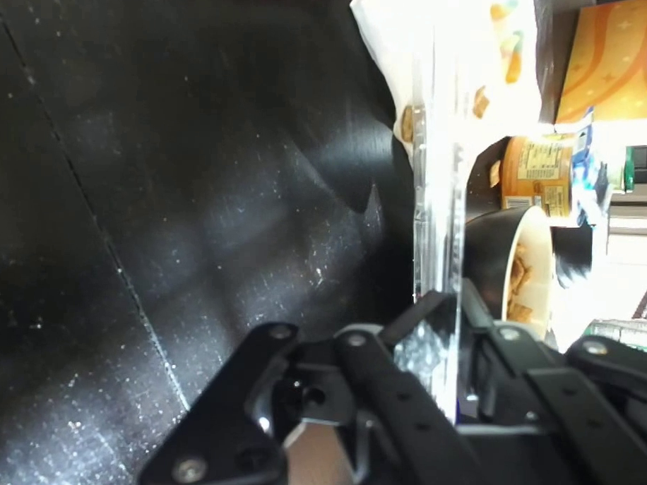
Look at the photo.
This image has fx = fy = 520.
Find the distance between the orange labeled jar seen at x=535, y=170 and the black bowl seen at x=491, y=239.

17.3cm

